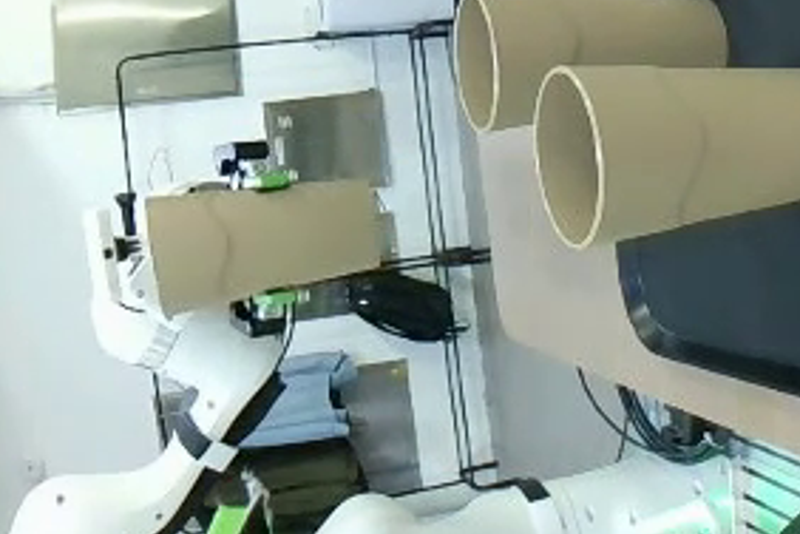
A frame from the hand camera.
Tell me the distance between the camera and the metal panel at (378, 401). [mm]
4405 mm.
